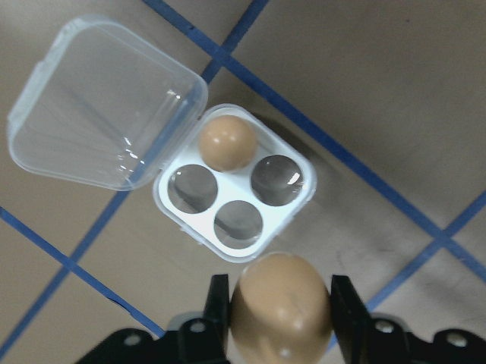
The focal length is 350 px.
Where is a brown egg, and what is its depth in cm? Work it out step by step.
Position in the image: (228, 136)
Edge pixels: (199, 143), (257, 143)
Size in the image = 257 - 199 = 58 px
Actual size ~ 4.0 cm
Depth = focal length * actual size / size in the image = 350 * 4.0 / 58 = 24.1 cm
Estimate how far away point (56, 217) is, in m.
0.326
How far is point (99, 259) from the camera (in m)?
0.332
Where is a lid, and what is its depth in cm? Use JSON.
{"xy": [103, 113], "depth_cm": 29.8}
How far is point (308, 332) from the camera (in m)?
0.129
